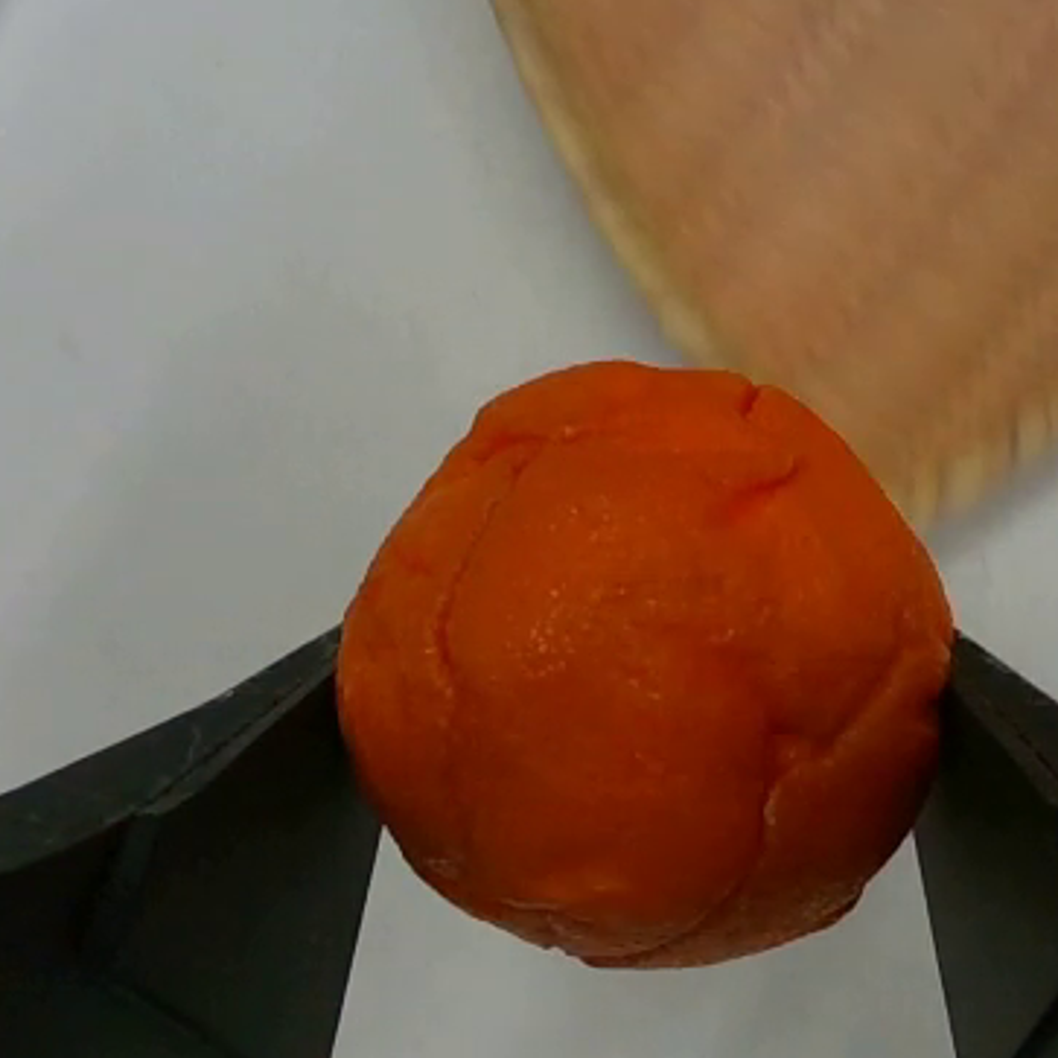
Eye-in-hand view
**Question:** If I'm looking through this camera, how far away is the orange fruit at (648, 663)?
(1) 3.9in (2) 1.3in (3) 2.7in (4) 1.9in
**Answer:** 1

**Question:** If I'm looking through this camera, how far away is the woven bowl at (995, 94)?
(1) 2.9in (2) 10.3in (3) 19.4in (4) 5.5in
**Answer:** 2

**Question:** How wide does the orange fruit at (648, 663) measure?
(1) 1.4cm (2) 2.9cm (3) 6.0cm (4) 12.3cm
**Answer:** 3

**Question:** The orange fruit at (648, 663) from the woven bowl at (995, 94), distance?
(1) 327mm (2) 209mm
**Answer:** 2

